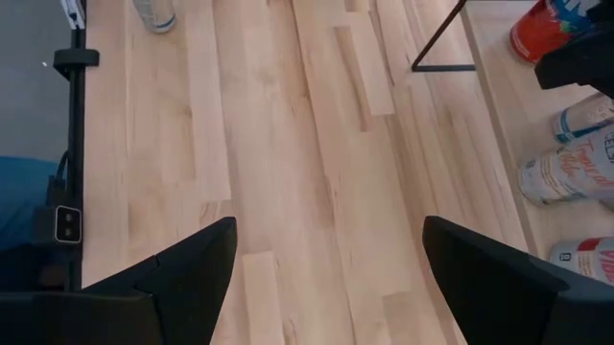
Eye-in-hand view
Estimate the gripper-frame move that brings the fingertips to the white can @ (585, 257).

right 24.0 centimetres / down 10.9 centimetres / forward 13.5 centimetres

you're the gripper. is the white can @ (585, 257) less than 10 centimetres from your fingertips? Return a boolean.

false

